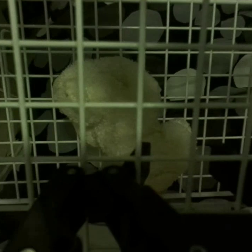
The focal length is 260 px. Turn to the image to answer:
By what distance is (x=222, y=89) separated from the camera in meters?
0.52

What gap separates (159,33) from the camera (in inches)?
19.70

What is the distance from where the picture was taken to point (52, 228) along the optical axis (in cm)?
8.7

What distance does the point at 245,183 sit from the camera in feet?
0.46

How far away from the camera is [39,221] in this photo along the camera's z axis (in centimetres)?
8.9

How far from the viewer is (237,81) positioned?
1.696ft

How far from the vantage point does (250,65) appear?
1.697 feet

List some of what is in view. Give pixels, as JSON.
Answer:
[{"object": "grid", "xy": [33, 84]}]
